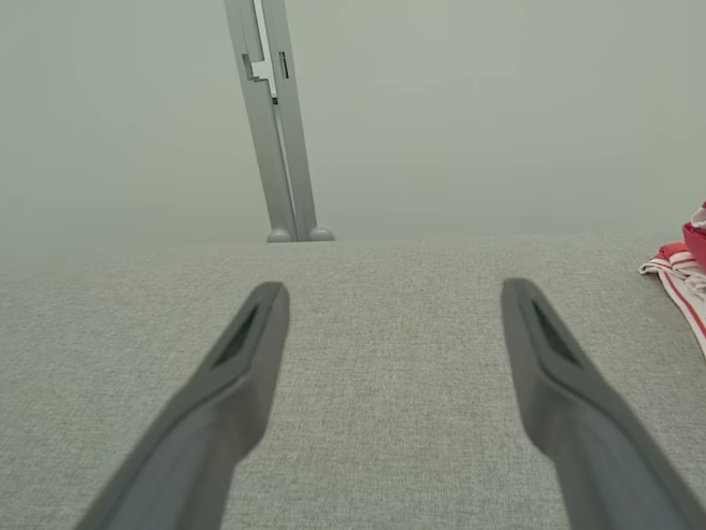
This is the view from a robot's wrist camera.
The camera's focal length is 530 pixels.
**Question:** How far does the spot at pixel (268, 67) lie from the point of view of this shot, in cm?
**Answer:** roughly 72.9 cm

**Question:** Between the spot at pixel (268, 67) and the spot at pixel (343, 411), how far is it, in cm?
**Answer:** roughly 57.6 cm

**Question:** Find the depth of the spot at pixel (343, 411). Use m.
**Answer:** roughly 0.286 m

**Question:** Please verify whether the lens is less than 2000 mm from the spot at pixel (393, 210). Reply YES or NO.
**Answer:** YES

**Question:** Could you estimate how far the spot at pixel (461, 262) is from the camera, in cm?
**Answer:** roughly 42.9 cm

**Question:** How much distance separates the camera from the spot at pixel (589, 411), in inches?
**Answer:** roughly 3.0 in

